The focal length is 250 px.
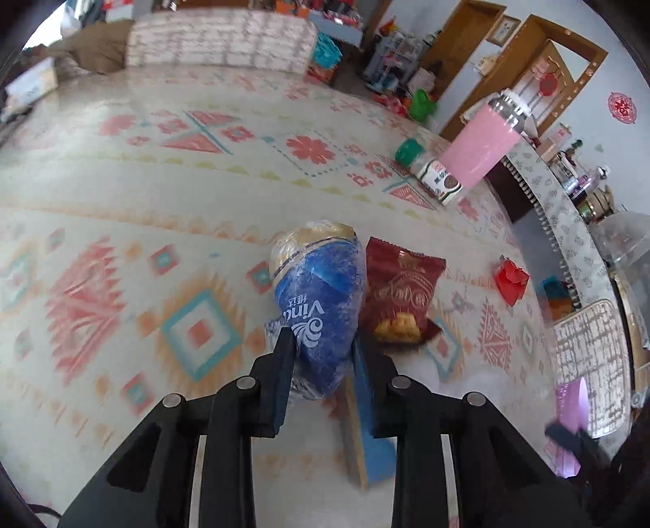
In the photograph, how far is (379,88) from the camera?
8.847 feet

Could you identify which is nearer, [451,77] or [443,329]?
[443,329]

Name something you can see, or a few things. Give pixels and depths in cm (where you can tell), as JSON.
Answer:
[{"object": "blue plastic wrapper", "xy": [321, 301], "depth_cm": 11.3}, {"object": "purple basket", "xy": [571, 427]}, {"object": "tall pink tumbler", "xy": [484, 146], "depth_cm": 24.9}, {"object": "green-capped jar", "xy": [431, 173], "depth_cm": 27.4}, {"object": "dark red snack bag", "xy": [398, 293], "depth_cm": 15.5}]

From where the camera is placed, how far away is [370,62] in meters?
2.682

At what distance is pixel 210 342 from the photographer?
13.3 centimetres

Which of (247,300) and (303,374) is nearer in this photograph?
(303,374)

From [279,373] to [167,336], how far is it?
0.088 meters

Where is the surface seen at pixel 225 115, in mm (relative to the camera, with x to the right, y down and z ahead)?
(-120, -187, 243)

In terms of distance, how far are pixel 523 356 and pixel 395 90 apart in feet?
12.180

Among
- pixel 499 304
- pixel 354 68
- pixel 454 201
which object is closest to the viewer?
pixel 499 304

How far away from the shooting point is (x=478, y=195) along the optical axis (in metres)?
0.379

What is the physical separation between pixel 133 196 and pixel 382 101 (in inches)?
104.28

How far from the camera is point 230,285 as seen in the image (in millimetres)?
155

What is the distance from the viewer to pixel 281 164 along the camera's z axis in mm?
227

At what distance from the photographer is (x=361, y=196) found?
0.244m

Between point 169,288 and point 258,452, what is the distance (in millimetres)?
114

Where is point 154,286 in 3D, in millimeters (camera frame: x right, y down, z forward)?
(-110, 10, 135)

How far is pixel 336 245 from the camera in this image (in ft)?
0.401
